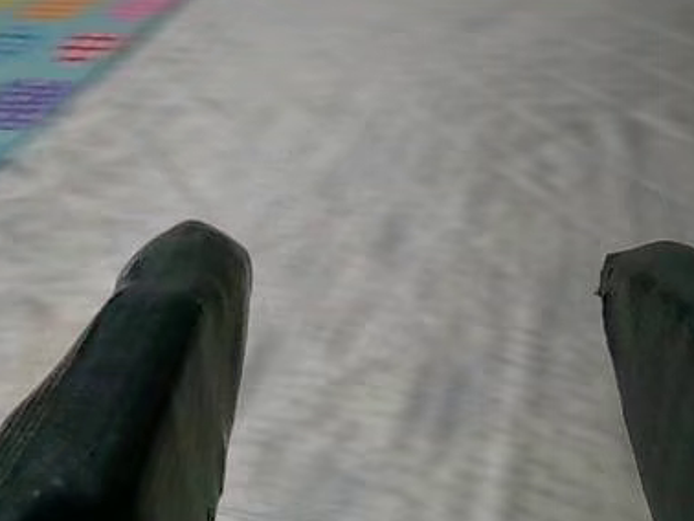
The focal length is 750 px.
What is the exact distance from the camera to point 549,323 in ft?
2.01

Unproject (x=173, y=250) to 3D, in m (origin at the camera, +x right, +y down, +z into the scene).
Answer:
(-0.020, -0.001, 0.088)

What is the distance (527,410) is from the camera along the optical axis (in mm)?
550

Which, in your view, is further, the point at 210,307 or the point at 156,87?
the point at 156,87

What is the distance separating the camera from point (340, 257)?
0.71 metres

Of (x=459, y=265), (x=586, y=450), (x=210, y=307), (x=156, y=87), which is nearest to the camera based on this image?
(x=210, y=307)

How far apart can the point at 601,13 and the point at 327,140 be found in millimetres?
464

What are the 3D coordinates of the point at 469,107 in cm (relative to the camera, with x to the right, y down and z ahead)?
(14.5, -18.3, 88.8)

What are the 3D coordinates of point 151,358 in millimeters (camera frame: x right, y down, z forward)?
(-17, 9, 67)

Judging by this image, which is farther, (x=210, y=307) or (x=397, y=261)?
(x=397, y=261)

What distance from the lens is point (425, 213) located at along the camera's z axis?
0.74m

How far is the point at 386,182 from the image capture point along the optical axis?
79.5cm

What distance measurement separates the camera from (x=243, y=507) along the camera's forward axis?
52.1 centimetres

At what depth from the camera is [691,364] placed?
2.97 inches

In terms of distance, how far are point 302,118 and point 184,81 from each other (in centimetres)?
22.5

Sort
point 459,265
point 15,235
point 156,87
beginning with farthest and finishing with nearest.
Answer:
1. point 156,87
2. point 15,235
3. point 459,265

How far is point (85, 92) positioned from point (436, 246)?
62.5 centimetres

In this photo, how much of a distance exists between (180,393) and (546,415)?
51.3 cm

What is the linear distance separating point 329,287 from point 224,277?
23.36 inches

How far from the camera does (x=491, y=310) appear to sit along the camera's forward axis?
631 millimetres

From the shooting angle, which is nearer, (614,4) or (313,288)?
(313,288)

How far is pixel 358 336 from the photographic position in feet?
2.06

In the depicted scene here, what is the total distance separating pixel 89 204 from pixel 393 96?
1.265 feet
